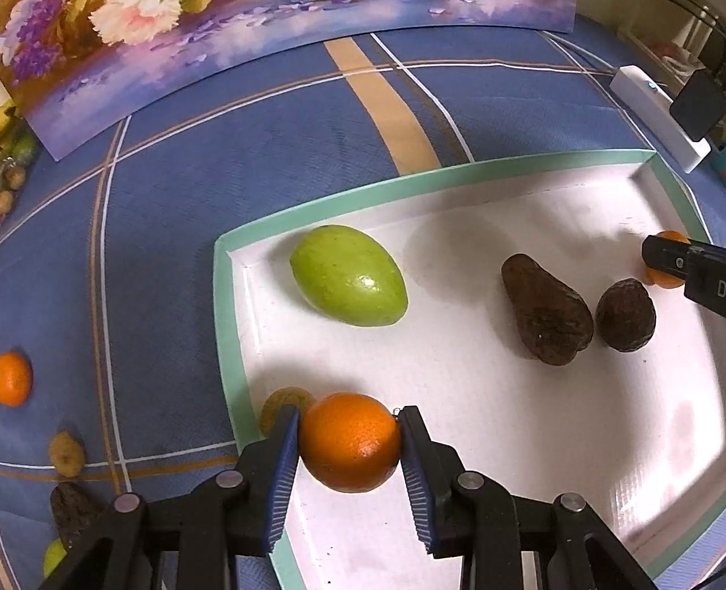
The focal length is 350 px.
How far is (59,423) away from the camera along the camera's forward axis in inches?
5.80

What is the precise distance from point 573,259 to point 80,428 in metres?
0.306

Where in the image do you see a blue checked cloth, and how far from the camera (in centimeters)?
(158,241), 18.3 centimeters

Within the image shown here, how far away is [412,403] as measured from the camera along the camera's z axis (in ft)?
0.484

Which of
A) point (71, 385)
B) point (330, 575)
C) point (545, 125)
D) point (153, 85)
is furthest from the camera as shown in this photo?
point (153, 85)

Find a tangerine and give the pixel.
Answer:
(10, 378)

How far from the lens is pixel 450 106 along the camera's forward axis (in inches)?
8.10

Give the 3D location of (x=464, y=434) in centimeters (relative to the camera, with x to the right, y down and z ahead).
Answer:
(4.6, 6.1, 14.2)

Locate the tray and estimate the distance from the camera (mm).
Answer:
(283, 221), 154 mm

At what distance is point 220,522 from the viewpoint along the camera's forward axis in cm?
5.7

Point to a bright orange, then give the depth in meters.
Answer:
(350, 441), 0.097 meters

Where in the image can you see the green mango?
(348, 275)

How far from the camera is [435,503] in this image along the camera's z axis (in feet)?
0.227

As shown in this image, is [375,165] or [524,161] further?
[375,165]

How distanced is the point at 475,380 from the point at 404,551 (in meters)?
0.085

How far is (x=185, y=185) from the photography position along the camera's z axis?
0.196 m

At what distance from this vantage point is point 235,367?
134 mm

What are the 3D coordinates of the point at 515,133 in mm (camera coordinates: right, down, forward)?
(101, -107, 196)

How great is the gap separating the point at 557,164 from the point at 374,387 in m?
0.158

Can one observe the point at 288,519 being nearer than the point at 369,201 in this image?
Yes

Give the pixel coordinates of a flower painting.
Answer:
(227, 8)

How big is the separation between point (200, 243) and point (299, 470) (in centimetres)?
13.2

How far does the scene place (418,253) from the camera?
17.2 centimetres
